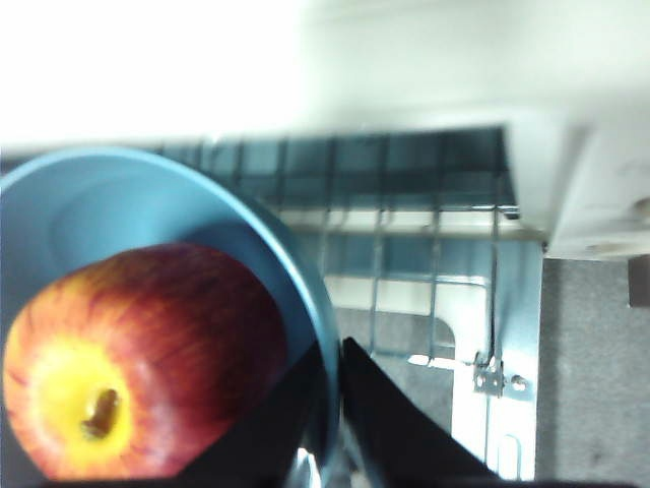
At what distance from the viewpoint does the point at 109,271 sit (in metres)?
0.11

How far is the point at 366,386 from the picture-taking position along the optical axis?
93 mm

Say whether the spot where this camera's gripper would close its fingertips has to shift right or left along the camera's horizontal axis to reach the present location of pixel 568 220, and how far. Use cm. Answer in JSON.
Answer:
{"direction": "right", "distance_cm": 5.0}

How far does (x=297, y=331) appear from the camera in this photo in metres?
0.13

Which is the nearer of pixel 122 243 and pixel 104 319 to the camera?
pixel 104 319

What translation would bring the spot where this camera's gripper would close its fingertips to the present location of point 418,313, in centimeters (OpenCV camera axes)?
(4.4, 0.8, 11.7)

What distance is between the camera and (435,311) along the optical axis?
0.24 metres

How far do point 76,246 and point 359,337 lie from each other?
0.15 metres

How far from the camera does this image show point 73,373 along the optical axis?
0.10 m

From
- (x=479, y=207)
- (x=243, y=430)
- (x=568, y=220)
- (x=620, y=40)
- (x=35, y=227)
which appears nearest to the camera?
(x=620, y=40)

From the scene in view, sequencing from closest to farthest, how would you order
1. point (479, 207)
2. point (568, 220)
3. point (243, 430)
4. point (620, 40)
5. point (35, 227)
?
point (620, 40), point (243, 430), point (568, 220), point (35, 227), point (479, 207)

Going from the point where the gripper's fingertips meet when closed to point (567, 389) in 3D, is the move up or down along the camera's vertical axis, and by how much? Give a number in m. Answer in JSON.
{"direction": "down", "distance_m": 0.038}

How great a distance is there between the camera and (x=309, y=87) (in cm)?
5.0

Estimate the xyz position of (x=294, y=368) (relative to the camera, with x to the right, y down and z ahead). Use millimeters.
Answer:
(-9, 28, 102)

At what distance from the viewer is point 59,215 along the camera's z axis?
134 mm

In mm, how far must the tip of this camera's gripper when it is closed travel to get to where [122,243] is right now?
74

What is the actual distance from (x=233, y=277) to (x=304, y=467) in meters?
0.05

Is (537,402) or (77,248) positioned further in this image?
(537,402)

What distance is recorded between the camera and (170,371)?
100 millimetres

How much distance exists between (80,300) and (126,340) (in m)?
0.01

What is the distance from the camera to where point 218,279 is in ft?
0.39

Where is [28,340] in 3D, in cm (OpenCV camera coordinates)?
(-6.8, 2.2, 10.3)

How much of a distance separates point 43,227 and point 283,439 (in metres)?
0.10

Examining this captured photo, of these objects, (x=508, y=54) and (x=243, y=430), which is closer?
(x=508, y=54)

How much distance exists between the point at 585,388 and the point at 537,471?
0.04 metres

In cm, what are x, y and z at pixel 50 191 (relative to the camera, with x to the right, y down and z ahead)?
(-7.7, -1.4, 12.5)
